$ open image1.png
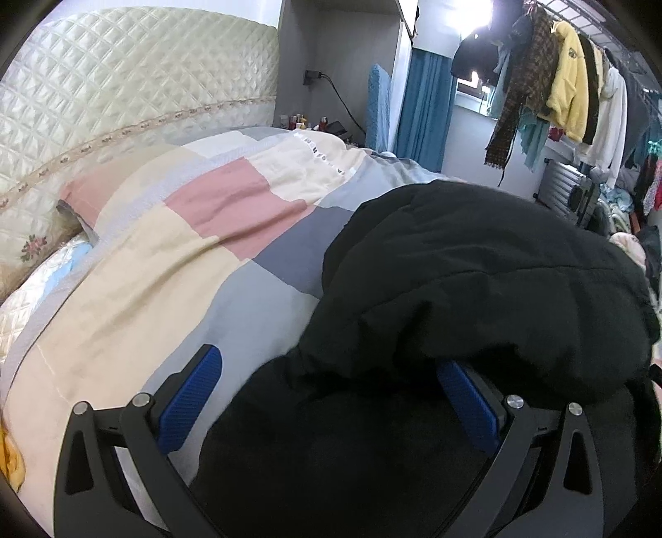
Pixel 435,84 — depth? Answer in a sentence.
In camera coordinates, pixel 435,84 has a depth of 137.1 cm.
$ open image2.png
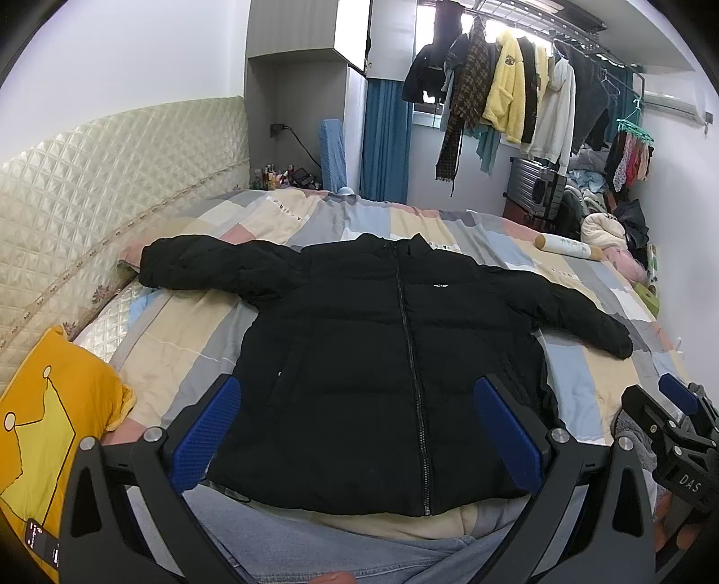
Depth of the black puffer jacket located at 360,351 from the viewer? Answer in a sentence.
Judging by eye, the black puffer jacket located at 360,351 is 43.3 cm from the camera.
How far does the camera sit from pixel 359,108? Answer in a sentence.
Pixel 359,108 lies at roughly 162.6 cm from the camera.
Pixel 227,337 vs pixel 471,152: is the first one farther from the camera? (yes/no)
No
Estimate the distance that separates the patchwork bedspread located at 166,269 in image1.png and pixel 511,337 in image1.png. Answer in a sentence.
The actual distance between the patchwork bedspread located at 166,269 in image1.png and pixel 511,337 in image1.png is close to 29.0 cm.
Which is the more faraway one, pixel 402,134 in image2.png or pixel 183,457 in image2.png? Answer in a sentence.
For pixel 402,134 in image2.png versus pixel 183,457 in image2.png, the deeper object is pixel 402,134 in image2.png.
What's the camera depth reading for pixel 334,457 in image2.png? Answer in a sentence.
The distance between the lens and pixel 334,457 in image2.png is 28.2 cm.
